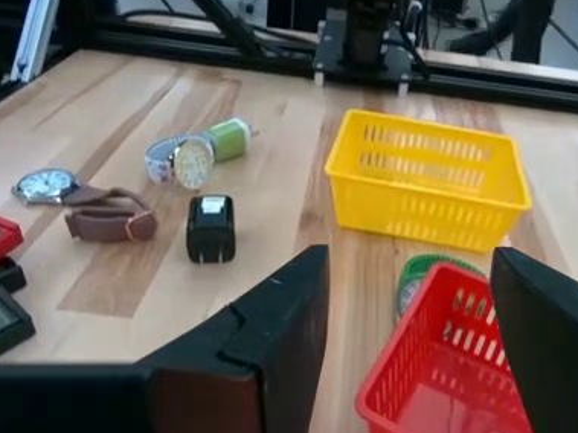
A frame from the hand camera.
Distance the end effector must still advance to draw level with the brown strap watch in centimeters?
21.4

TCP to the red basket @ x=436, y=403, side/vertical/depth components in centimeters?
right by 3.0, then down by 15.8, then forward by 11.9

Is the yellow basket @ x=444, y=197 located on the left relative to the gripper in this image?
no

In which lateral direction, left or right, does the brown strap watch sit relative to the gripper?
left

After a 60 centimetres push forward along its pointing axis, is the end effector still shy of the dial @ x=44, y=185?
no

